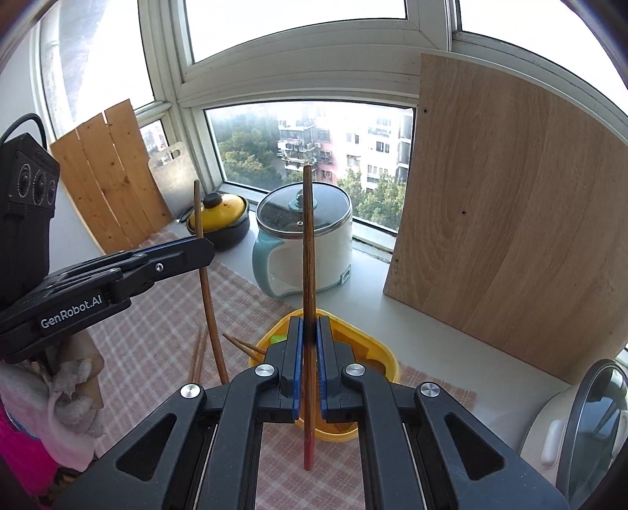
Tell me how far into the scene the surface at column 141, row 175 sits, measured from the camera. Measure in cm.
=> 56.4 centimeters
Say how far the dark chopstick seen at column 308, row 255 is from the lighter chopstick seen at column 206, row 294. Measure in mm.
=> 85 millimeters
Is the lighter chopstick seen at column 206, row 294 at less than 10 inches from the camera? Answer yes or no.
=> yes
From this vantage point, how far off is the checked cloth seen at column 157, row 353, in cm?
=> 38.4 centimeters
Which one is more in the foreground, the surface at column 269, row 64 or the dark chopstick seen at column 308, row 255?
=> the dark chopstick seen at column 308, row 255
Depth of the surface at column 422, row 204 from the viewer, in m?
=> 0.314 meters
